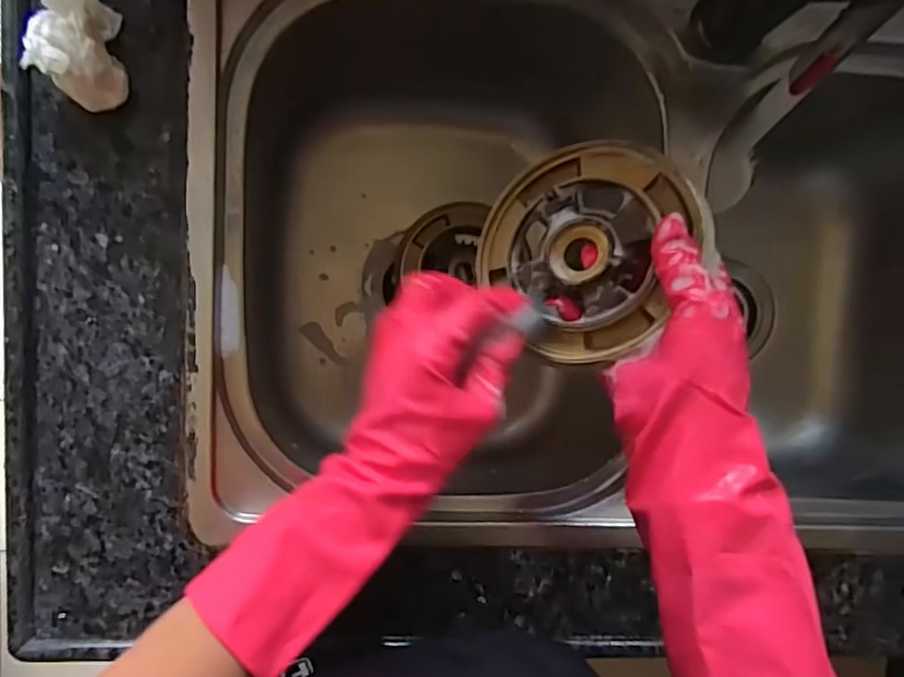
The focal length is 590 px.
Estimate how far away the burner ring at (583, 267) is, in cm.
35.5
